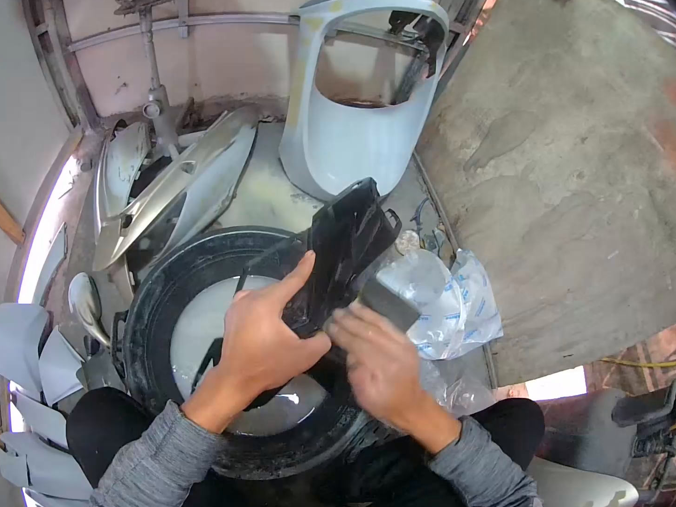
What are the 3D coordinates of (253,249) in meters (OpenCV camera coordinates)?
(-0.175, -0.009, 0.579)

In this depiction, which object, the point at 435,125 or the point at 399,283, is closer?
the point at 399,283

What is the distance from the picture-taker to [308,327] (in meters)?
0.26

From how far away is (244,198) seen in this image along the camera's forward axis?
0.82 metres

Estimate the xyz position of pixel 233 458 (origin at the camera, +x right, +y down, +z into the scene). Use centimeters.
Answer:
(-16.3, 33.6, 35.9)

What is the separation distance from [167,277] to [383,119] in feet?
2.26

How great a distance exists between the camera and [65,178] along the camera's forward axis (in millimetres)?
708

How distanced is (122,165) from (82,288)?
0.34 m

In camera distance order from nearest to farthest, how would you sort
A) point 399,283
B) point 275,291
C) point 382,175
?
1. point 275,291
2. point 399,283
3. point 382,175

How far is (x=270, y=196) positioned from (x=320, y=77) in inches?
21.76

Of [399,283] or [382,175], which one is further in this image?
[382,175]

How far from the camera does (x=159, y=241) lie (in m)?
0.67

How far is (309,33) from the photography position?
51.5 cm

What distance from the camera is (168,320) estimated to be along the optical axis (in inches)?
19.94

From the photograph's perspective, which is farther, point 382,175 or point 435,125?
point 435,125

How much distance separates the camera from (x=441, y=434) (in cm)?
27.3

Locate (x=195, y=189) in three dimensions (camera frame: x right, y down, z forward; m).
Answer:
(-0.337, -0.156, 0.616)

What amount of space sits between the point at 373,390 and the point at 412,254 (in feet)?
1.55

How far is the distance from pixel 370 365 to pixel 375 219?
0.18m

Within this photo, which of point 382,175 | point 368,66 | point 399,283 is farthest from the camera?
point 368,66

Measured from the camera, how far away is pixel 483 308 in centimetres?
61.9

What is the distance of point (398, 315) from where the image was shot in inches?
11.95

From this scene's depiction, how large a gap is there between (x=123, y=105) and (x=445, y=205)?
126.8 cm
